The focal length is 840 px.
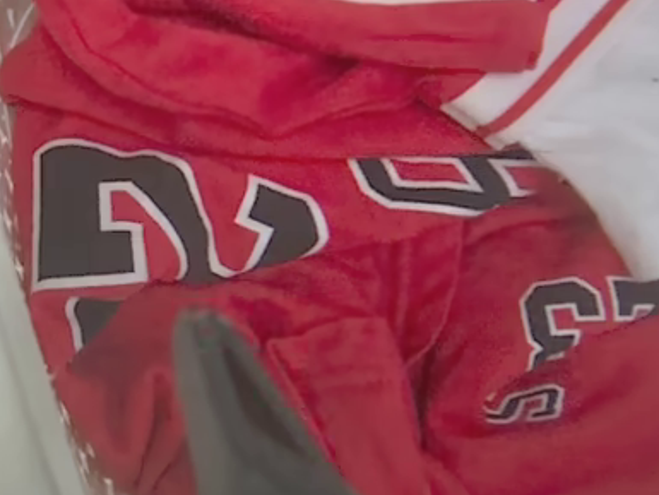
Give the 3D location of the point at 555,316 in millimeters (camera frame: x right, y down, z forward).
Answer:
(54, 18, 242)

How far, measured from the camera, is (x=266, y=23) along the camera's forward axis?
0.232m

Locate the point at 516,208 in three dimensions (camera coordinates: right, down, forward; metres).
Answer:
(0.048, -0.010, 0.259)

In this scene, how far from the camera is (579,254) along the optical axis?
0.827ft

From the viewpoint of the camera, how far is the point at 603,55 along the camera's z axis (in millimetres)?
253

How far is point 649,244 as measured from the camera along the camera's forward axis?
0.823 ft

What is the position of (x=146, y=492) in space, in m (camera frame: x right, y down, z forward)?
(-0.045, 0.063, 0.214)

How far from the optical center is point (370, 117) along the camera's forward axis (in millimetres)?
248

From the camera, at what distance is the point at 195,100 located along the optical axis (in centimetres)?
22.3

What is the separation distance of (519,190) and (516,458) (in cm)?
7.2

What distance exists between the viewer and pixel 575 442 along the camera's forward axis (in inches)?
9.49

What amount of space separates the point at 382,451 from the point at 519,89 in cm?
10.1

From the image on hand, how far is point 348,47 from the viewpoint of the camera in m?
0.235

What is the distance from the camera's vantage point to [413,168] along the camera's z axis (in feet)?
0.833
